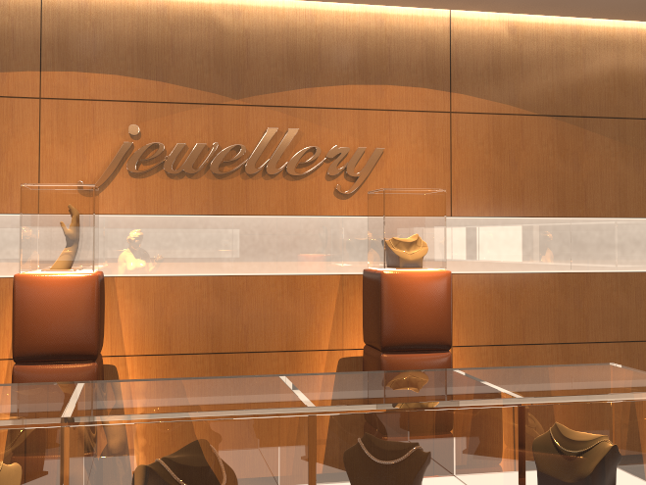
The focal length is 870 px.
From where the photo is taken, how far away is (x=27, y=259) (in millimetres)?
4858

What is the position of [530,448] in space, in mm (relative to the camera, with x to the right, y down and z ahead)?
(604, 597, 2537)

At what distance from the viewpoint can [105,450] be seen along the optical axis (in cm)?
230

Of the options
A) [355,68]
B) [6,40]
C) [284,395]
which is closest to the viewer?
[284,395]

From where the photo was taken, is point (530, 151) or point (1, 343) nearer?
point (1, 343)

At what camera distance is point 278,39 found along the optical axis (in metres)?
5.91

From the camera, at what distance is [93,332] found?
4890 mm

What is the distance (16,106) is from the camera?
557cm

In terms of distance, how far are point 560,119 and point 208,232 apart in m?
2.69

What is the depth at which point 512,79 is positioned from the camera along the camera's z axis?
6.24 metres

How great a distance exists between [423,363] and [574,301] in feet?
5.47

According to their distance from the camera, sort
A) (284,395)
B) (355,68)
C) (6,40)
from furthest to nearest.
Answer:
(355,68) → (6,40) → (284,395)

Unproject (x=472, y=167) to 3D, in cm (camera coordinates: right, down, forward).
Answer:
(107, -54, 618)

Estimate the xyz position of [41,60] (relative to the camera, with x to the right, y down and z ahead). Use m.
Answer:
(-1.81, -1.18, 5.61)

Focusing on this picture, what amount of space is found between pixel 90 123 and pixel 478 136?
8.80ft

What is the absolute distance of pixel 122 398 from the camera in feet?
8.38

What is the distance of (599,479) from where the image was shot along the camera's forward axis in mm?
2579

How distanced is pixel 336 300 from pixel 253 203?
2.88 ft

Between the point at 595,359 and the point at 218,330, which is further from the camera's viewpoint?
the point at 595,359

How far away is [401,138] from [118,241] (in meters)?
2.05

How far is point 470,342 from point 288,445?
3.96 m

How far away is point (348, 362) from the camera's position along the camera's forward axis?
6.01 meters

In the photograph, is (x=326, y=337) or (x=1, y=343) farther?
(x=326, y=337)
